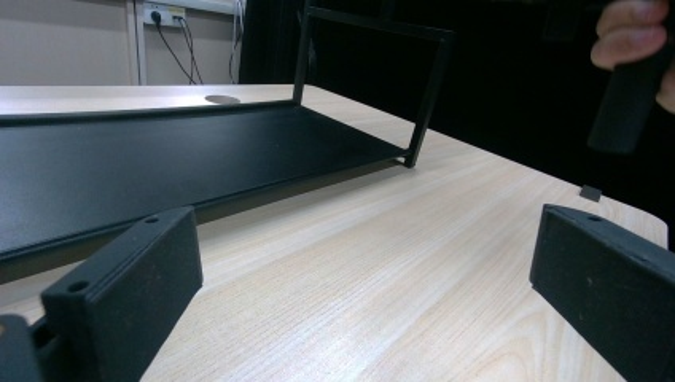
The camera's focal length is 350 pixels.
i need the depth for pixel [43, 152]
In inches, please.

Approximately 10.1 in.

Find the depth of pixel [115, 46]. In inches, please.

The depth is 53.9 in.

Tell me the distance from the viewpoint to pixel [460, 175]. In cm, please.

Estimated at 39.0 cm.

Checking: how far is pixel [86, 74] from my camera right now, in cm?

I'd estimate 133.8 cm.

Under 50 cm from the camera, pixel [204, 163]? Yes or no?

yes

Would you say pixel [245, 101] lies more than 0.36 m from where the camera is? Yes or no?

yes

